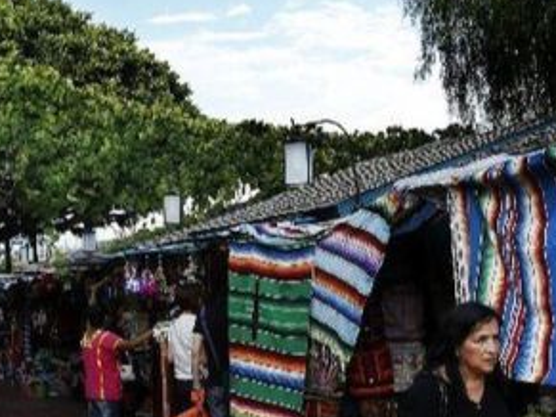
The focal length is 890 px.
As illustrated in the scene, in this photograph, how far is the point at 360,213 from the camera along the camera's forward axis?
19.0 feet

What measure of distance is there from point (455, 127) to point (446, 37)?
1.90m

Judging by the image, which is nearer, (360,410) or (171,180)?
(360,410)

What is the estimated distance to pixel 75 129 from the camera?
1744 cm

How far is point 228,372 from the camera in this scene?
22.8ft

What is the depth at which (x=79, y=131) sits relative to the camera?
17433 millimetres

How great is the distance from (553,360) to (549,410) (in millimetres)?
1280

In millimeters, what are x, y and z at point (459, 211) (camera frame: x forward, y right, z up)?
(5016, 980, -27)

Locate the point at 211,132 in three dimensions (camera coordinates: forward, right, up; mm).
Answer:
(21397, -1657, 1780)

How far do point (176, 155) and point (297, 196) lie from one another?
9233mm

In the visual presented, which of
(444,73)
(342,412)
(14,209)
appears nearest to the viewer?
(342,412)

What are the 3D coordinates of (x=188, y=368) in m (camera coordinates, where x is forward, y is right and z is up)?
(7.77, -0.81, -1.43)

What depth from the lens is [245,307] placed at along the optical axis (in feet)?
22.1

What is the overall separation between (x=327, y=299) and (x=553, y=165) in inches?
80.8

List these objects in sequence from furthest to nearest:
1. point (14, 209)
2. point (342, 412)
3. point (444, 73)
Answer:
point (14, 209), point (444, 73), point (342, 412)

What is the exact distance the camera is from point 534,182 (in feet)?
14.8

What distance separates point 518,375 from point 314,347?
1.97m

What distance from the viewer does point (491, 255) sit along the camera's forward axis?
480 cm

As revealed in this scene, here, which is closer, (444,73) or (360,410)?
(360,410)

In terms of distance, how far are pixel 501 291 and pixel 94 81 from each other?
71.0 ft

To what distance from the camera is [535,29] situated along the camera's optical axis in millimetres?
12535

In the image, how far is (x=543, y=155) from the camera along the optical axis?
14.3ft
